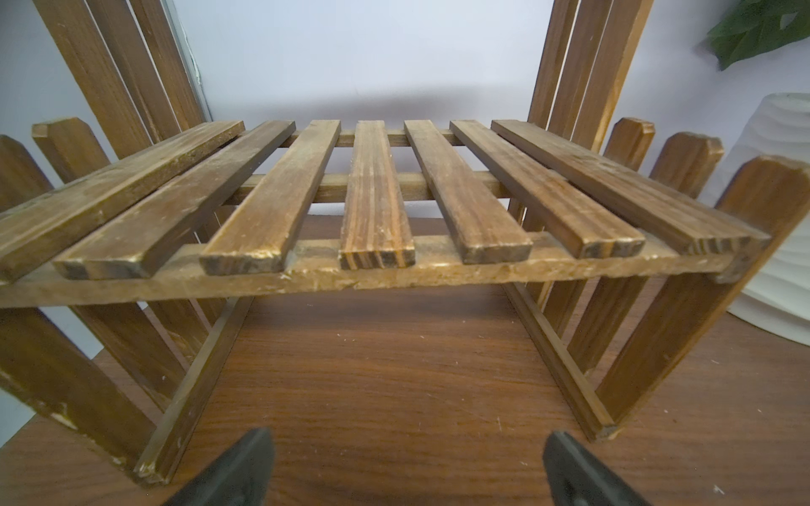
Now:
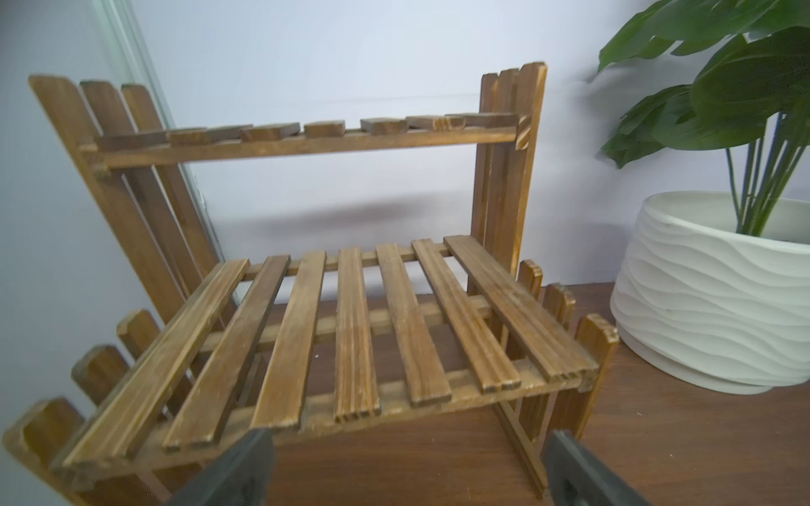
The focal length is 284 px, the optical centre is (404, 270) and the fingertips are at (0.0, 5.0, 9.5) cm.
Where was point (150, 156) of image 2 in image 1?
out of view
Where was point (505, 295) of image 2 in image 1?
[591, 164]
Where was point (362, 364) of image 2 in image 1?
[386, 206]
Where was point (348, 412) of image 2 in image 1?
[363, 250]
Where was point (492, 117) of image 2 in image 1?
out of view
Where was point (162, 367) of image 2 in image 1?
[95, 189]
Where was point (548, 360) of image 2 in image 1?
[683, 223]
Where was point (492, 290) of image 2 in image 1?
[570, 159]
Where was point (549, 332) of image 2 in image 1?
[672, 198]
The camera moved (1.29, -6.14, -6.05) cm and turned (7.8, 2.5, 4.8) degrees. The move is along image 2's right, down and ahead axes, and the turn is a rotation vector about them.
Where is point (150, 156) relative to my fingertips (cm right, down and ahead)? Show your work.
Same point in image 1: out of view, so can't triangulate
Depth ≈ 17.2 cm
Right of the camera ≈ -15.4 cm
Down from the camera ≈ -6.5 cm
Offset = (right, down, depth) - fingertips = (-15.4, -6.5, 17.2) - (0.0, 5.0, 9.5) = (-15.4, -11.5, 7.7) cm
Is that point where the fingertips would close? no
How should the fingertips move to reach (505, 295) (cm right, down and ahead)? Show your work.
Same point in image 1: (591, 164)
Lens distortion: small
With the camera's turn undone = (591, 164) rotated by (-7.8, -2.5, -4.8) degrees = (559, 195)
Parallax in y = 195 - 295 = -100 px
Pixels from centre = 195 - 270 = -75 px
Depth = (focal length * move down - pixels from centre * move ahead) / parallax = (284 * (-6.14) - (-75) * (-6.05)) / (-100) = (-1743.76 - 453.75) / (-100) = -2197.51 / (-100) = 22.0 cm
Right of the camera = (x - centre x) * depth / focal length = (505 - 404) * 22.0 / 284 = 7.8 cm
Down from the camera = (y - centre y) * depth / focal length = (295 - 270) * 22.0 / 284 = 1.9 cm
Offset = (right, down, depth) - fingertips = (7.8, 1.9, 22.0) - (0.0, 5.0, 9.5) = (7.8, -3.1, 12.5) cm
Is that point where the fingertips would close? no
